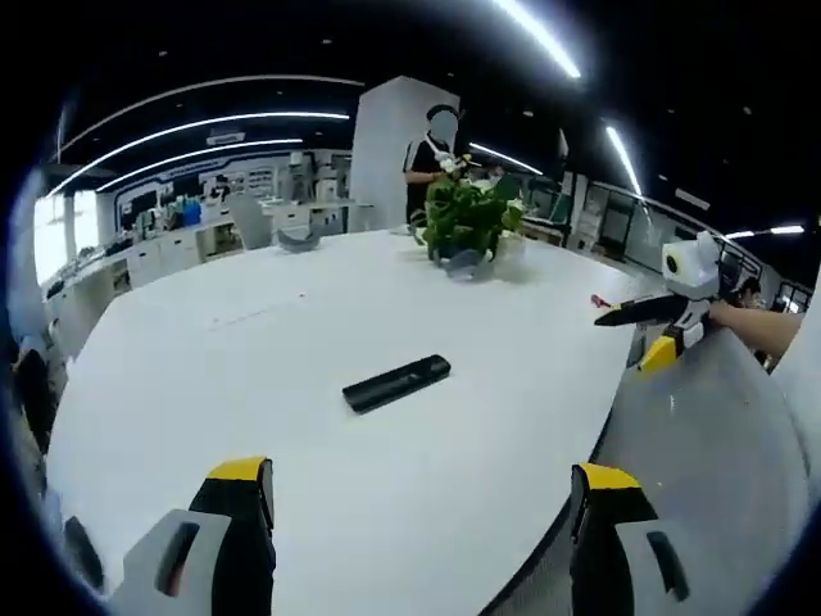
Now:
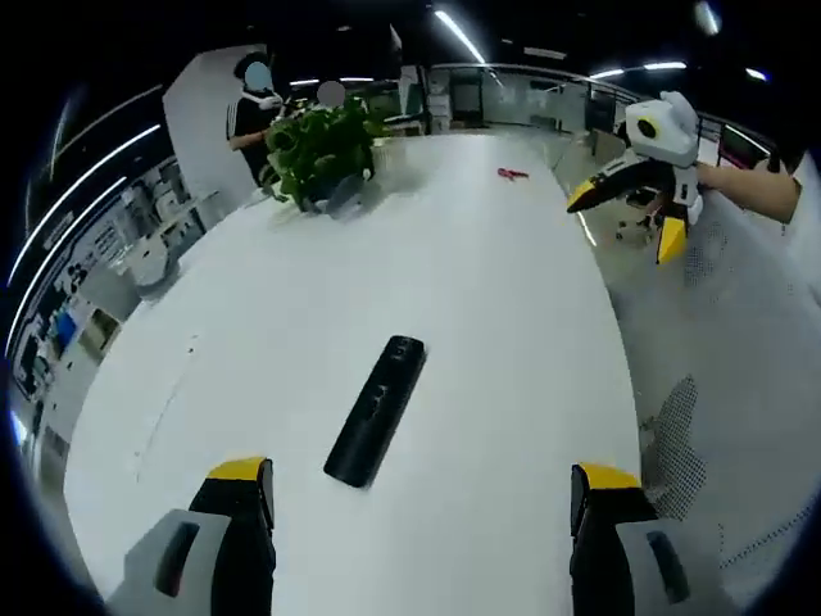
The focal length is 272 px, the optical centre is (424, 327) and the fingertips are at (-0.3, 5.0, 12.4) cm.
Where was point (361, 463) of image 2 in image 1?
[368, 401]
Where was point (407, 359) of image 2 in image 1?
[436, 369]
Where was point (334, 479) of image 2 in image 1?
[345, 399]
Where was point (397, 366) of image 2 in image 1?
[428, 369]
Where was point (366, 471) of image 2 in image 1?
[368, 405]
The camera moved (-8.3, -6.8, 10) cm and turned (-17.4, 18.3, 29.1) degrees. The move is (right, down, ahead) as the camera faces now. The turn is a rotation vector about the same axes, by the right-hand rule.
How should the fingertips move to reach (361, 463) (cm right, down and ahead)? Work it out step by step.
Match in image 1: (368, 401)
Lens distortion: too large to triangulate
Depth ≈ 20.0 cm
Right of the camera ≈ -5.2 cm
Down from the camera ≈ 11.2 cm
Offset = (right, down, depth) − fingertips = (-5.2, 11.2, 20.0) − (-0.3, 5.0, 12.4) = (-4.9, 6.2, 7.6) cm
Between the fingers? no
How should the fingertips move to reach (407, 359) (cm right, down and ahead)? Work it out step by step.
Match in image 1: (436, 369)
Lens distortion: small
With the camera's turn undone = (436, 369) rotated by (17.4, -18.3, -29.1) degrees = (349, 300)
Shift in y = 300 − 359 = -59 px
Pixels from centre = 300 − 327 = -27 px
Depth = (focal length × move down − pixels from centre × move ahead) / shift = (272 × (-6.8) − (-27) × 10) / (-59) = (-1849.6 − (-270)) / (-59) = -1579.6 / (-59) = 26.8 cm
Right of the camera = (x − centre x) × depth / focal length = (407 − 424) × 26.8 / 272 = -1.7 cm
Down from the camera = (y − centre y) × depth / focal length = (359 − 327) × 26.8 / 272 = 3.2 cm
Offset = (right, down, depth) − fingertips = (-1.7, 3.2, 26.8) − (-0.3, 5.0, 12.4) = (-1.4, -1.8, 14.4) cm
Between the fingers? no
